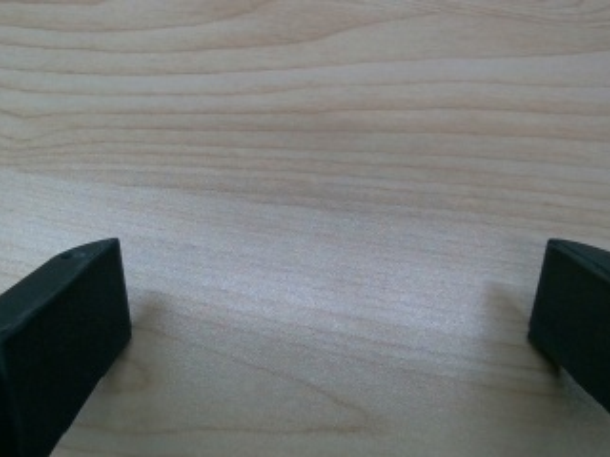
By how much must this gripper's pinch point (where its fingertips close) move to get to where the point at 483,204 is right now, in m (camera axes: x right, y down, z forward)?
(0.042, -0.013, 0.001)

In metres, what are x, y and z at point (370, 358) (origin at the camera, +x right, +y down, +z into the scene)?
(0.015, 0.030, 0.095)

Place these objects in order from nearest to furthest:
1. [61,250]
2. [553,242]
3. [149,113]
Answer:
1. [553,242]
2. [61,250]
3. [149,113]

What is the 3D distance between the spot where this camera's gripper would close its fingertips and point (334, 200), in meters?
0.01

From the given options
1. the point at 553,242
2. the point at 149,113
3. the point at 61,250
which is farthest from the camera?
the point at 149,113

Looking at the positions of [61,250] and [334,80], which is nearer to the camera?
[61,250]

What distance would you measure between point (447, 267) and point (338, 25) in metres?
0.09

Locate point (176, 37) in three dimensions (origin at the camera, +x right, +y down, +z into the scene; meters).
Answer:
(-0.044, -0.066, 0.140)

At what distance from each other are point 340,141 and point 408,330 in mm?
57

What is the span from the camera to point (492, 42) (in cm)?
14.2

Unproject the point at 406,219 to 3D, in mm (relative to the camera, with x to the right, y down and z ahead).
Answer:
(27, -2, 111)

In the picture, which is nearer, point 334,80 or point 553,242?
point 553,242

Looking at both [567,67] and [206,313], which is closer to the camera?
[206,313]

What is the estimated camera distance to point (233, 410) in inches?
3.52

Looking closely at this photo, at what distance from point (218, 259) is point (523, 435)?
0.259ft

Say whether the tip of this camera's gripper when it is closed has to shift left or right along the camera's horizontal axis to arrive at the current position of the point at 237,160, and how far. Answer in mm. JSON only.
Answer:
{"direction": "left", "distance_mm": 25}

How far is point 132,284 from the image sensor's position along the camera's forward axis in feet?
0.33

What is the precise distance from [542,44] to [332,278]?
0.11m

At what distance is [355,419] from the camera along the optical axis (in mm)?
89

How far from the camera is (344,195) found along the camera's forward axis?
0.11 meters

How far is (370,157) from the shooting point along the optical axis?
12.0 cm

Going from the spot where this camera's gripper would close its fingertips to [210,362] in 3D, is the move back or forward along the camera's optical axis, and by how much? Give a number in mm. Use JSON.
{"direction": "back", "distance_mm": 19}

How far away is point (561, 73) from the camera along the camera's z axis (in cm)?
13.6

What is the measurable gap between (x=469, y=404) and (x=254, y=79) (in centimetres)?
10.9

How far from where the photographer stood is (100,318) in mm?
73

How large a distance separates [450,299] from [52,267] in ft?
0.28

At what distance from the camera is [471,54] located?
13.9 centimetres
